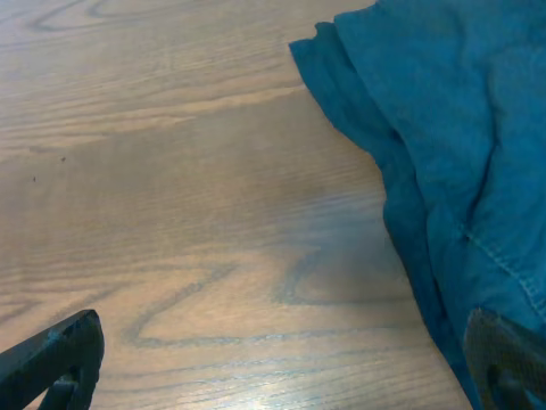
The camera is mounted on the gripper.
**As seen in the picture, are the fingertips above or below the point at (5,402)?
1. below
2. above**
2. above

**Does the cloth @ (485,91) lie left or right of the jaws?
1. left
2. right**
2. right

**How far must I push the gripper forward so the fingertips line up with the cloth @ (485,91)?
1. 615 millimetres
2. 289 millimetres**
2. 289 millimetres

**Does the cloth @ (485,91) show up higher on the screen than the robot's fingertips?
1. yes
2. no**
1. yes

